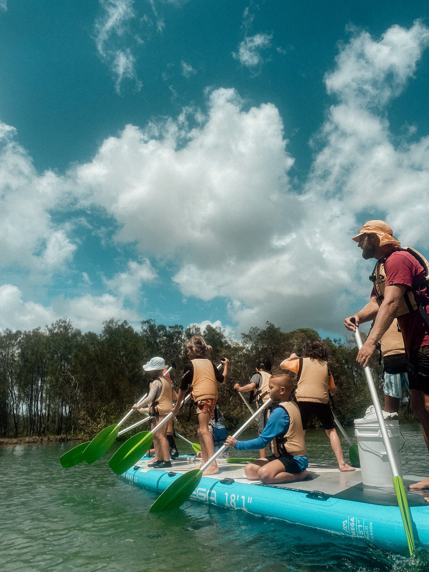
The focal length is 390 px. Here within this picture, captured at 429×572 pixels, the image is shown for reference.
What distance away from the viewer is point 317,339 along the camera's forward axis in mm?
5320

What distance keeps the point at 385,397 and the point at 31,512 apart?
433 centimetres

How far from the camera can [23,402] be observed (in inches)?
1232

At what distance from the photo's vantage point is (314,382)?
498 cm

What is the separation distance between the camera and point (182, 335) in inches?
2023

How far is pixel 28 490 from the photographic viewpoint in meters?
6.28

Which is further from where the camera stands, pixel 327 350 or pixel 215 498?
pixel 327 350

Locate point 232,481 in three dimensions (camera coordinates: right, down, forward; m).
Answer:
(0.20, 2.19, 4.33)

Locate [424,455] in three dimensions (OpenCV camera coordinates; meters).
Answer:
(4.06, 3.28, 7.46)

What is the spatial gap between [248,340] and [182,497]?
85.6ft

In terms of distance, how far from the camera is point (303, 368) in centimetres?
508

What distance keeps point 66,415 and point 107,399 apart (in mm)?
6764

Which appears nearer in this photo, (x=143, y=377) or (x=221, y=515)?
(x=221, y=515)

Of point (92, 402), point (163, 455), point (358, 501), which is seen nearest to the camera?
point (358, 501)

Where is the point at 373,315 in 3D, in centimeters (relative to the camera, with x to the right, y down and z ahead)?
(159, 30, 386)

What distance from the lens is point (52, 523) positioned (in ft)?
13.5

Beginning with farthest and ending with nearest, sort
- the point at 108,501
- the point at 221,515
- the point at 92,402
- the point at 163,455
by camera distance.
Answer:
the point at 92,402
the point at 163,455
the point at 108,501
the point at 221,515

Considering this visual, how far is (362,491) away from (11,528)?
11.7 ft

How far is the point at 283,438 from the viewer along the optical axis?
401 cm

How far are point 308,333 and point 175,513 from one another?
37608mm

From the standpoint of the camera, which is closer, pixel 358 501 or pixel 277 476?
pixel 358 501

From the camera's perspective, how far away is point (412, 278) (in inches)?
122

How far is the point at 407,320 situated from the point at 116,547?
3.07 m
